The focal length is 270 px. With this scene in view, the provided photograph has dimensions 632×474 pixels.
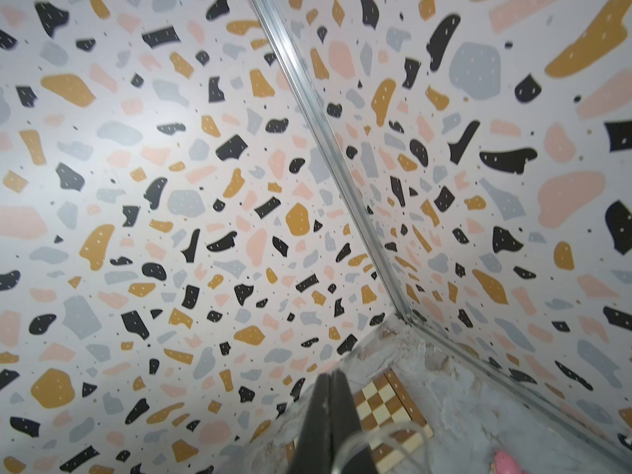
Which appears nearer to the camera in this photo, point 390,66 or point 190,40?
point 390,66

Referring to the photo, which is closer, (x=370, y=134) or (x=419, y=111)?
(x=419, y=111)

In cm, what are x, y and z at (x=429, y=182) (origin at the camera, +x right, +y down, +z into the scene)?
(17.5, -7.8, 39.6)

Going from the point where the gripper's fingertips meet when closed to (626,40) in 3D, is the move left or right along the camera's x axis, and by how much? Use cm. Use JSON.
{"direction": "right", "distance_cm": 19.9}

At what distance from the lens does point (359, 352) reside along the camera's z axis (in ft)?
2.09

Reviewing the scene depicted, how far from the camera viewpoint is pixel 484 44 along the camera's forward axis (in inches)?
9.40

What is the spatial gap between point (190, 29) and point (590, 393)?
795 millimetres

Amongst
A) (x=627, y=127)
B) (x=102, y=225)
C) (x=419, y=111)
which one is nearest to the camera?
(x=627, y=127)

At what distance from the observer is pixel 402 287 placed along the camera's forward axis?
25.51 inches

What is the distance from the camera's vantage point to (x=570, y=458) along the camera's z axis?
12.53 inches

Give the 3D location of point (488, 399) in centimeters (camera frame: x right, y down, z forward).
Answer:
(28.0, 24.5, 41.7)

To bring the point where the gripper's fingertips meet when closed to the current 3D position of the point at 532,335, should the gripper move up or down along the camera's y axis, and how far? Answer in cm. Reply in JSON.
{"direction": "down", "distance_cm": 8.2}

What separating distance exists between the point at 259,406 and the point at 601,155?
688mm

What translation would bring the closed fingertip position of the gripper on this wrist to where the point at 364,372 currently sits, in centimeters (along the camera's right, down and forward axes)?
(10.3, 22.9, 48.8)

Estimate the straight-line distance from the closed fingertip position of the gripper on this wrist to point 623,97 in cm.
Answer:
26.9

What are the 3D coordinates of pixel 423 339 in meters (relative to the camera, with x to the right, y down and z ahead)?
(0.240, 0.212, 0.577)

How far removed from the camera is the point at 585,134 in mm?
204

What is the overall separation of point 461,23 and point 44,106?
0.59 meters

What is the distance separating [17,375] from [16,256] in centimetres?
18.4

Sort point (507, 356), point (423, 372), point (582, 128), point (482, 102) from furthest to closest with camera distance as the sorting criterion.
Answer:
1. point (423, 372)
2. point (507, 356)
3. point (482, 102)
4. point (582, 128)

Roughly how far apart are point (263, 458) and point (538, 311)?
55.5 centimetres

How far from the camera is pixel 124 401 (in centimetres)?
52.2

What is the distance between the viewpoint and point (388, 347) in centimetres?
61.1

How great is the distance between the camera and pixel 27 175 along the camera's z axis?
0.44 metres

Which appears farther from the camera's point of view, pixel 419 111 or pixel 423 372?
pixel 423 372

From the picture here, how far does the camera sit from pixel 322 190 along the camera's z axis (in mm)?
597

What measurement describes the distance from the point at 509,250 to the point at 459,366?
26.3 cm
